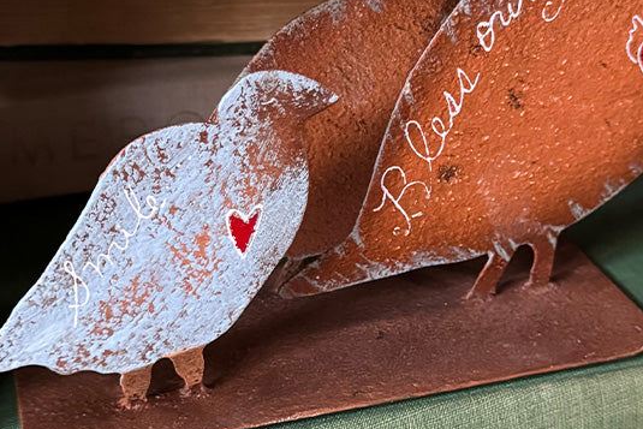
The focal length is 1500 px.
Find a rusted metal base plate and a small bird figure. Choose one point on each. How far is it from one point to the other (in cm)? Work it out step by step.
Rusted metal base plate: pixel (347, 356), depth ≈ 42.2 cm
Small bird figure: pixel (170, 240), depth ≈ 37.6 cm
Difference in the image plane ≈ 5.7 cm
Depth difference = 42.2 − 37.6 = 4.6 cm
Total distance = √(difference in the image plane² + depth difference²) = √(5.7² + 4.6²) = 7.3 cm
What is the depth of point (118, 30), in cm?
52.8
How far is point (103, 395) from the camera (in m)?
0.408
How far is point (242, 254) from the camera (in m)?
0.385
